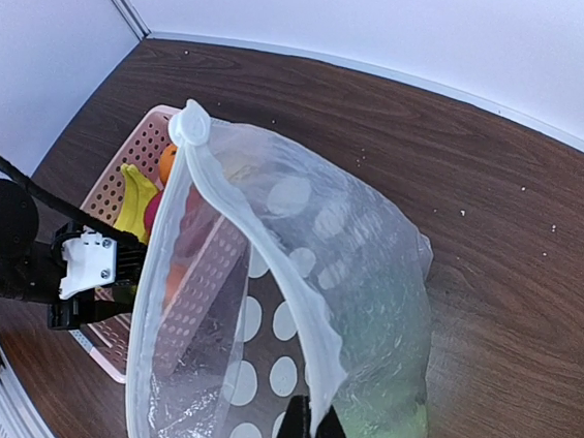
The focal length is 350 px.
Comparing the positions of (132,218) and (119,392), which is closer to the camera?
(119,392)

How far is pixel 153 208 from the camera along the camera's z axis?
15.45 inches

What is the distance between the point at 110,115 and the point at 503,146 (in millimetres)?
677

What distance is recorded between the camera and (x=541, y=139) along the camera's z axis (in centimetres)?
36.5

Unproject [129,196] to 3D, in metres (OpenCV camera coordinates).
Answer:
(-0.217, -0.030, 0.435)

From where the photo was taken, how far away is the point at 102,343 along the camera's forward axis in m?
0.33

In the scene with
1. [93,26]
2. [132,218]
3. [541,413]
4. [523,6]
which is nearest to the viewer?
[541,413]

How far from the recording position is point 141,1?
648 millimetres

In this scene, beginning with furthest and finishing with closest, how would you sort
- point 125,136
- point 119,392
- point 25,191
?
point 125,136 → point 119,392 → point 25,191

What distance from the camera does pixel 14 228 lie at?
0.603ft

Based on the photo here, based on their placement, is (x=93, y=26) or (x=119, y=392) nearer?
(x=119, y=392)

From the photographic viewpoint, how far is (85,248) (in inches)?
10.45

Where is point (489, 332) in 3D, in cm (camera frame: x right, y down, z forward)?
(19.5, 11.2, 29.7)

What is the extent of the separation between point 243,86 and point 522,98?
0.41 meters

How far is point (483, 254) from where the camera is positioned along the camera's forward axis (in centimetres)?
33.1

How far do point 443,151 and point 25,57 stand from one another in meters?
0.81

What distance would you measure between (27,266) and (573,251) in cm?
54.0

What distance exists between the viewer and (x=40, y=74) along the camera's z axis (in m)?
0.59

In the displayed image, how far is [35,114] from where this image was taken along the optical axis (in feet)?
1.99

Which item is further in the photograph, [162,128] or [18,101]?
[18,101]

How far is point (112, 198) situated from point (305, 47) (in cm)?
38.3

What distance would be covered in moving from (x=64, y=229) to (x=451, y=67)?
50.1cm

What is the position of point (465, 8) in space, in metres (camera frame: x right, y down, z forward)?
(0.199, -0.248, 0.324)
